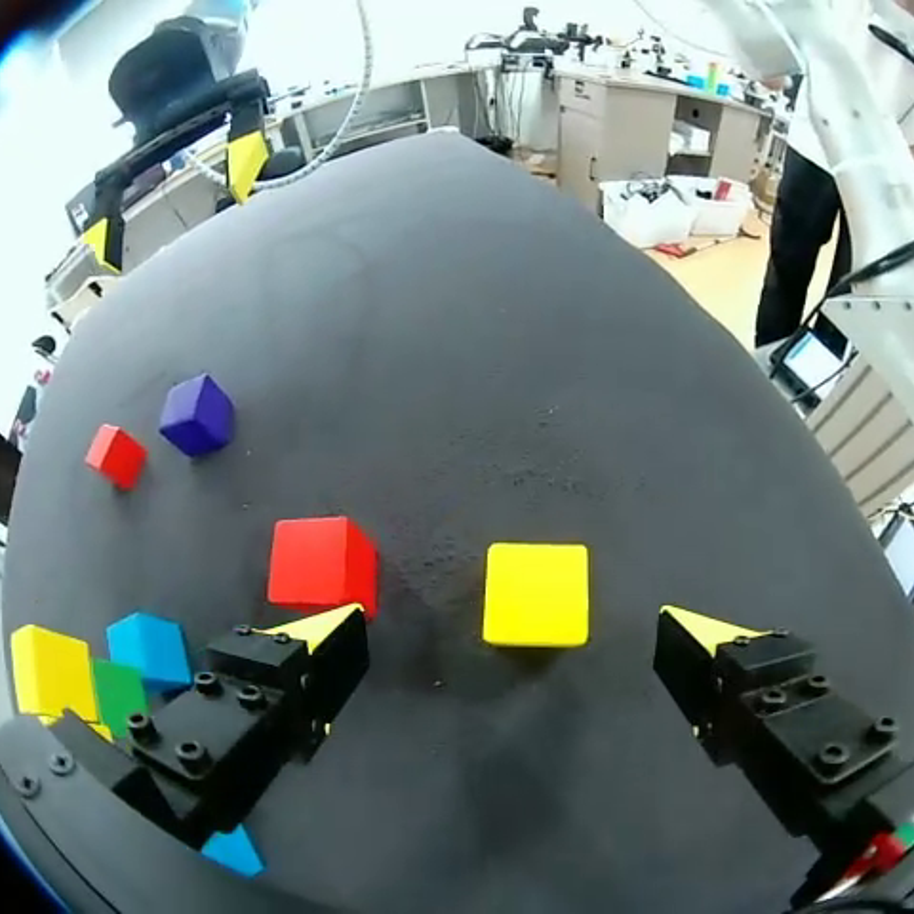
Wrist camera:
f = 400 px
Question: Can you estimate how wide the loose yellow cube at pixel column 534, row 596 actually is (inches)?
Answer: ~1.2 inches.

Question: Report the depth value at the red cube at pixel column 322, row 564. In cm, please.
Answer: ~12.1 centimetres.

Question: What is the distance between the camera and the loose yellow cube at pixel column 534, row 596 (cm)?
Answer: ~11.6 centimetres.

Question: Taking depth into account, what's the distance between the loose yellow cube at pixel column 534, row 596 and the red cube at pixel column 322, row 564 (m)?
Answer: ~0.070 metres.

